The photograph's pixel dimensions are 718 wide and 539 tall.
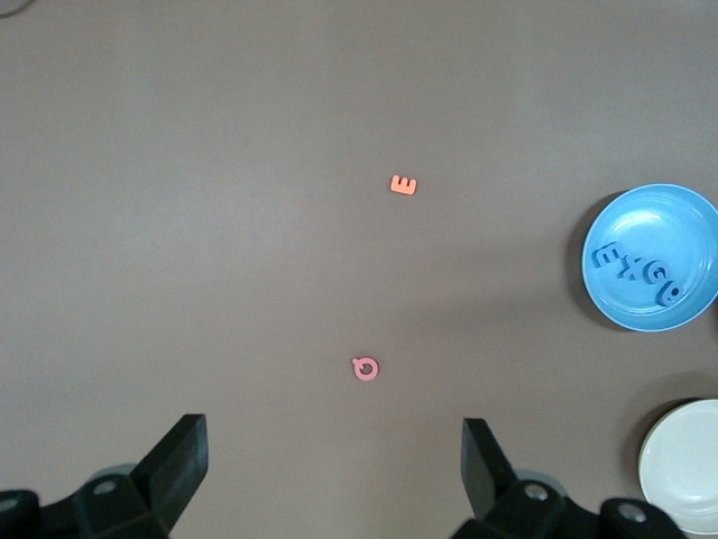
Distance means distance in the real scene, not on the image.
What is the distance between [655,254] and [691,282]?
6.3 centimetres

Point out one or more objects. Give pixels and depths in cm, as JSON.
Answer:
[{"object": "blue plate", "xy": [640, 309], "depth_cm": 60.2}]

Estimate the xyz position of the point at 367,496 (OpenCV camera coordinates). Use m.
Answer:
(0.007, 0.328, 0.638)

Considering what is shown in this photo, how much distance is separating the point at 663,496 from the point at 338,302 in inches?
21.56

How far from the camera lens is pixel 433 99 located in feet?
1.907

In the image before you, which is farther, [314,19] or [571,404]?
[571,404]

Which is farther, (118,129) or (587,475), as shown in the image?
(587,475)

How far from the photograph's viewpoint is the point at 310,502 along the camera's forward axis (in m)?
0.638

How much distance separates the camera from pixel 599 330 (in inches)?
24.14

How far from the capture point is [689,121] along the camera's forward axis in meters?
0.584

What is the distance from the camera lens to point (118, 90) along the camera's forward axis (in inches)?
22.82

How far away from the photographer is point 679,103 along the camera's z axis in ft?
1.909

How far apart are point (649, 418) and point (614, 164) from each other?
0.368 meters

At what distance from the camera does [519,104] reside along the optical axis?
58.2cm

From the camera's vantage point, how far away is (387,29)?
1.878 ft

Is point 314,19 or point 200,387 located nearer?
point 314,19

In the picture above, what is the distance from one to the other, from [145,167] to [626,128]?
0.657 metres

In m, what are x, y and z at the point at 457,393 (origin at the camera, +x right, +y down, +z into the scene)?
(0.136, 0.171, 0.622)
